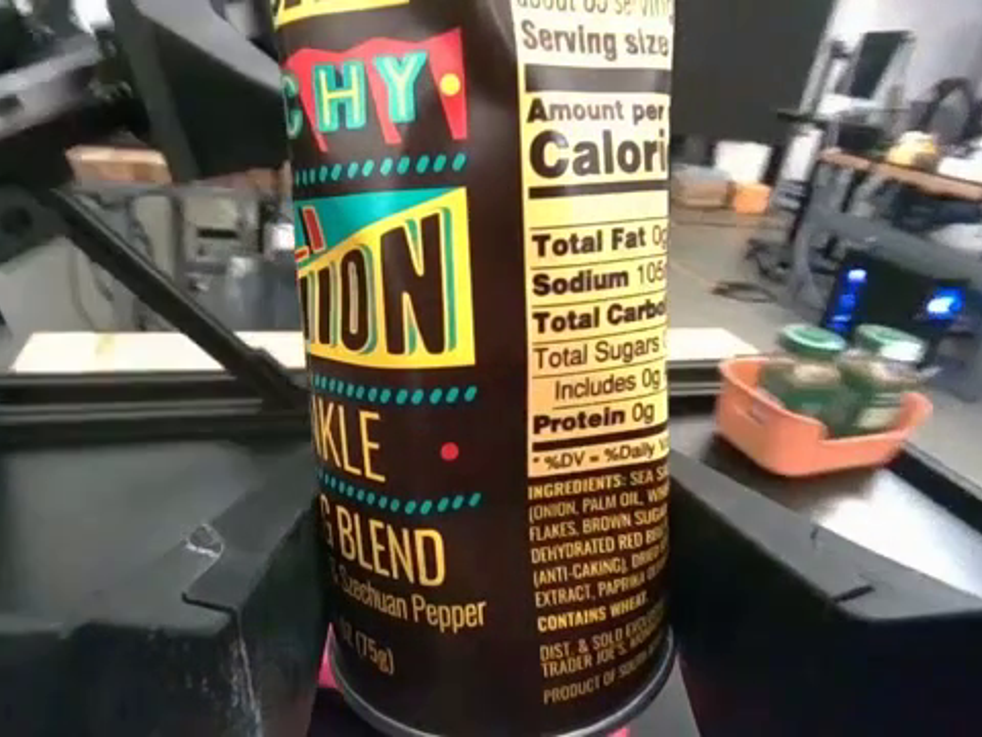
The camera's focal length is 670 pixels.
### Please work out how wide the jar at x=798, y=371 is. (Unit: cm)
5.1 cm

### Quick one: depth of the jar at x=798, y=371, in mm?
513 mm

